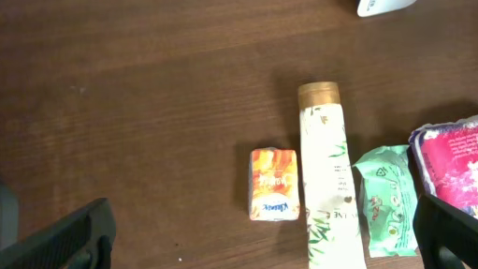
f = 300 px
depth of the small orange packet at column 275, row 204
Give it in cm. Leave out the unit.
33.2

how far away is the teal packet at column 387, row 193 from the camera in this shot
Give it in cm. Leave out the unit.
31.2

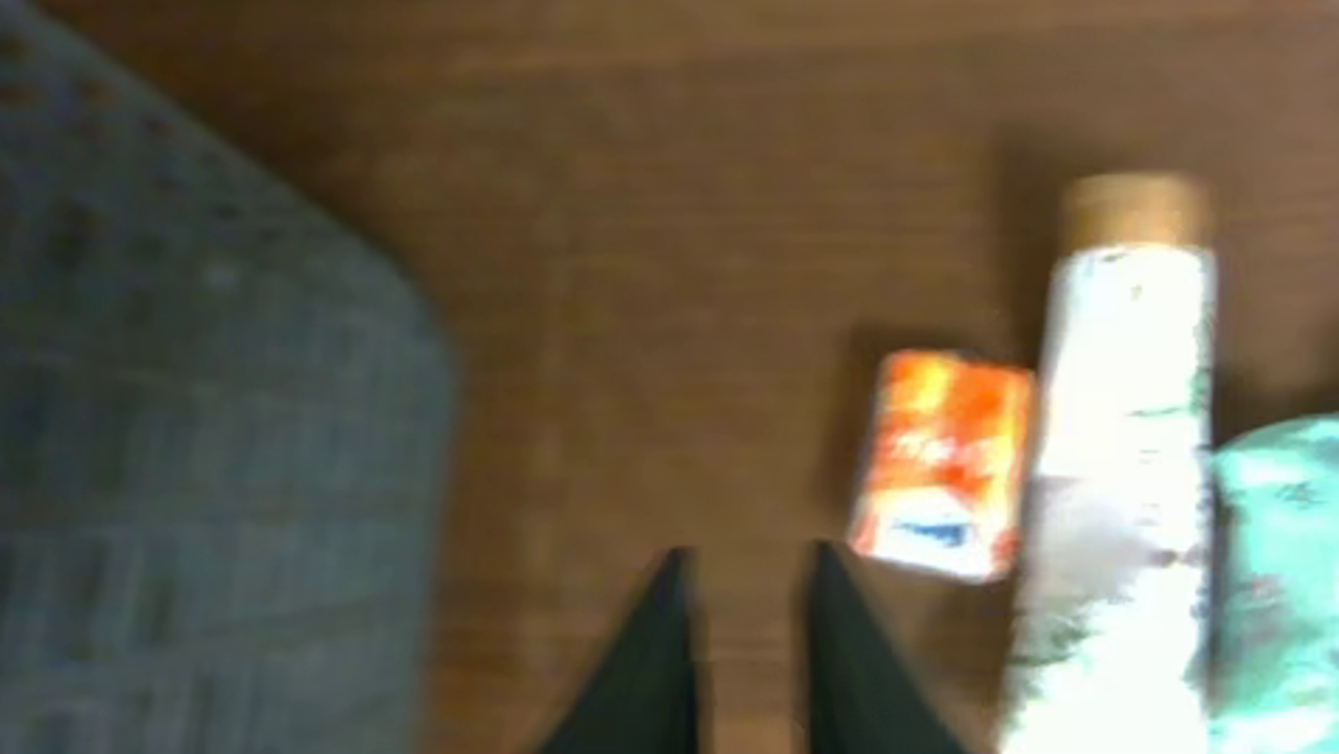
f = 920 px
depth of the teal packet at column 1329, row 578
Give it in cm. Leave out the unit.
27.7

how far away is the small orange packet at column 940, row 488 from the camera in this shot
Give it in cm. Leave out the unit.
33.1

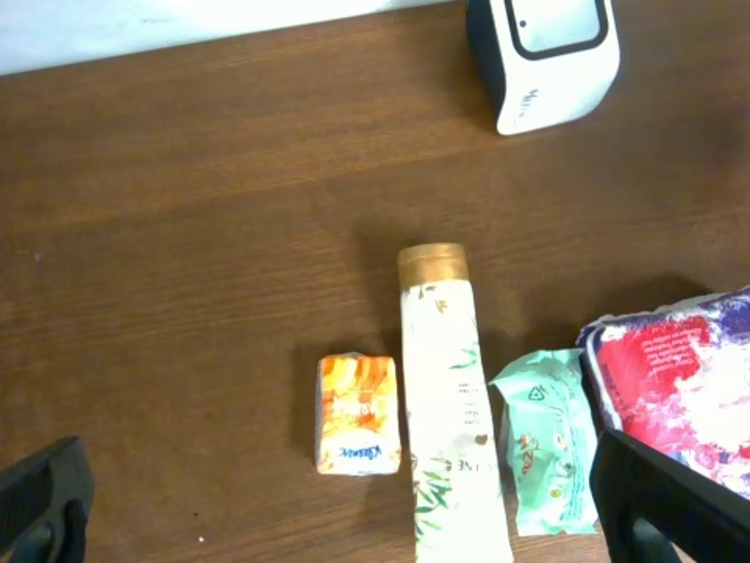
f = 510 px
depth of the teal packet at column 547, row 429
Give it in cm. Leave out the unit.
31.4

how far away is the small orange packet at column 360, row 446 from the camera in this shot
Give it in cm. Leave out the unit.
33.4

